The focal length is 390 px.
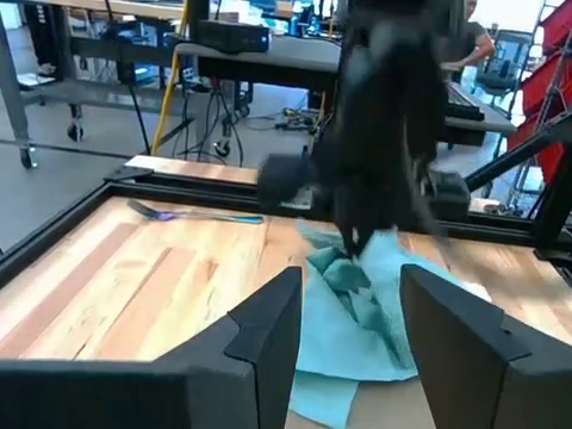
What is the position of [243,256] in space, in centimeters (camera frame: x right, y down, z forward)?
(-5.7, 5.9, 54.1)

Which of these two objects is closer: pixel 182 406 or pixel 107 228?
pixel 182 406

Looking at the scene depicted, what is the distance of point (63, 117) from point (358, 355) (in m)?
3.834

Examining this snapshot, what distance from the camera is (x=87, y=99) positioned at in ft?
9.285

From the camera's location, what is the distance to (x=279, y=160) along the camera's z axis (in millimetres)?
373

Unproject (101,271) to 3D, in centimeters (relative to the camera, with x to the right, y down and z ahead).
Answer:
(-22.5, 7.0, 49.2)

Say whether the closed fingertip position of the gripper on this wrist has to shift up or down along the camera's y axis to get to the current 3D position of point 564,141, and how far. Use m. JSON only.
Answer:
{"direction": "up", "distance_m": 0.131}

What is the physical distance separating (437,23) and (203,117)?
9.825 ft

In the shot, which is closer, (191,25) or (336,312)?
(336,312)

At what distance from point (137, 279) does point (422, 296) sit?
0.454 m

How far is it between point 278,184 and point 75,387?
30.5 cm

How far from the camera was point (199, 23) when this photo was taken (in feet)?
2.886

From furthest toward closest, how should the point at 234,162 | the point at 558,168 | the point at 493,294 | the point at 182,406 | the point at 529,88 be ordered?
1. the point at 234,162
2. the point at 529,88
3. the point at 558,168
4. the point at 493,294
5. the point at 182,406

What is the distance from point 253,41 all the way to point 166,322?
67.3 cm

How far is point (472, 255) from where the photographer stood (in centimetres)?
58.7

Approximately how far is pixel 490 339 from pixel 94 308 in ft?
1.487

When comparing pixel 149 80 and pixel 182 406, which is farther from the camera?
pixel 149 80

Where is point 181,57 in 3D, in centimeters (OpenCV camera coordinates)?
(-25.3, -38.4, 96.9)

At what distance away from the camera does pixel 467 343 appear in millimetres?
66

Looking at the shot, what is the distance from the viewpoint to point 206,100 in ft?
10.032

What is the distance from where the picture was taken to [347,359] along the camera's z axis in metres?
0.376

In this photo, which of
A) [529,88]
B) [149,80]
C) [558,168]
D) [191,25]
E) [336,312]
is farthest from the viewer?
[149,80]

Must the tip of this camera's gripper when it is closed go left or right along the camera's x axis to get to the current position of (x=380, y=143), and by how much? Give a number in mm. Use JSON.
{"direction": "right", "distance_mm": 37}

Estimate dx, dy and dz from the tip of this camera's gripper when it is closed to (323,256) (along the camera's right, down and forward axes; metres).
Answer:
(0.030, 0.035, 0.394)

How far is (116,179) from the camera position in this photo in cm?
67.9

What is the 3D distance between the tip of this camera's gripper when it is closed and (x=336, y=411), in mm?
281

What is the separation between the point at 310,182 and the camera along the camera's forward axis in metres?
0.342
